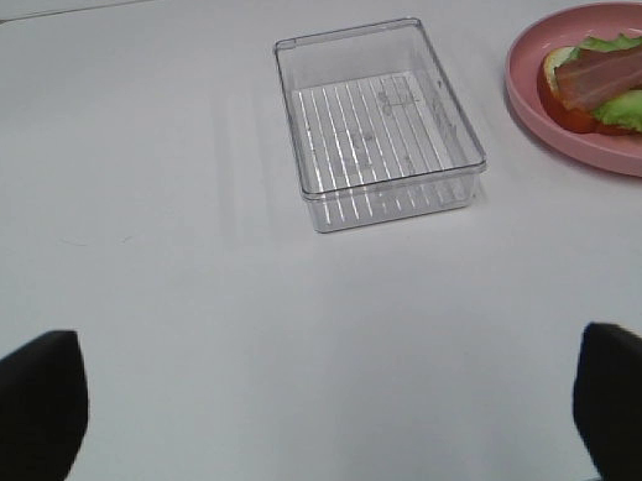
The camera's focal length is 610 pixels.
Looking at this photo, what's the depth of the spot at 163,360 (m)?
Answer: 0.407
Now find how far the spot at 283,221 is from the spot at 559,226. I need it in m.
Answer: 0.205
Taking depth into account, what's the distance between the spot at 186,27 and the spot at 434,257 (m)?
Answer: 0.387
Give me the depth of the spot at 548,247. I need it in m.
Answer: 0.435
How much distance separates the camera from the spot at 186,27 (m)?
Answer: 0.644
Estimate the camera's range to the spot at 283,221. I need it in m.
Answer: 0.470
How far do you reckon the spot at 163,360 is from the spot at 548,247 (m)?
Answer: 0.276
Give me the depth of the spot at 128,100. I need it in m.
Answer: 0.576
